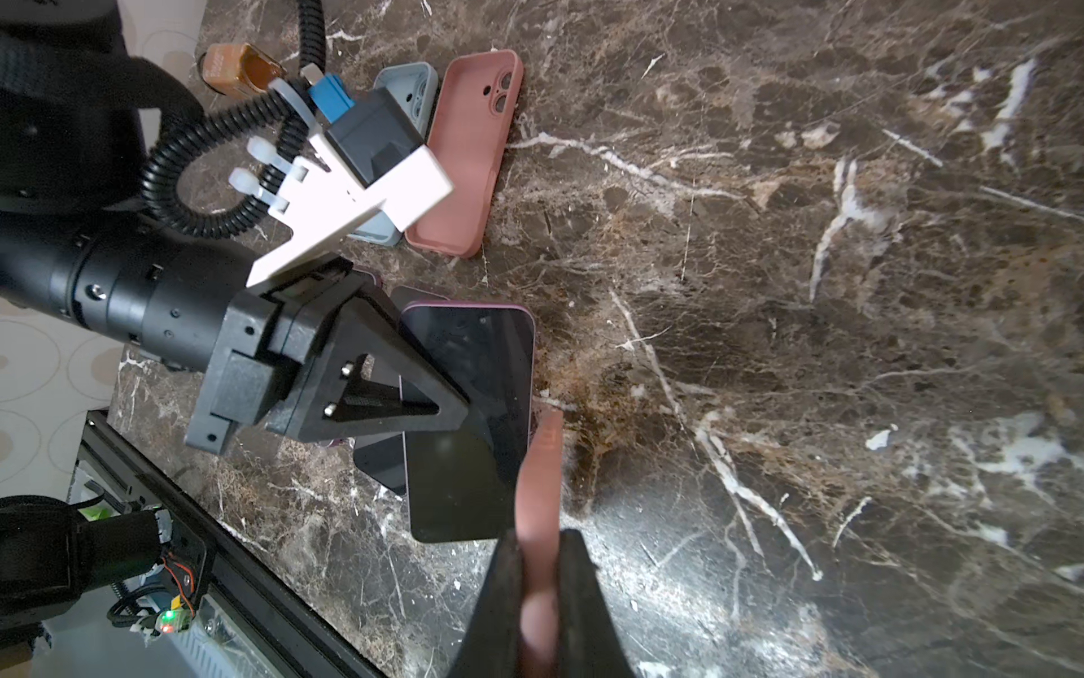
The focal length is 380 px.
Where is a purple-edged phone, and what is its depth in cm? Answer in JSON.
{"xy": [476, 340], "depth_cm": 19.8}
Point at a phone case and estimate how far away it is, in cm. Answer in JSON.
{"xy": [476, 107], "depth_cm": 30.5}
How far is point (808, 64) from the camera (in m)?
0.208
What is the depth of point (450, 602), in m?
0.268
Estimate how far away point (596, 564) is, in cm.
22.7
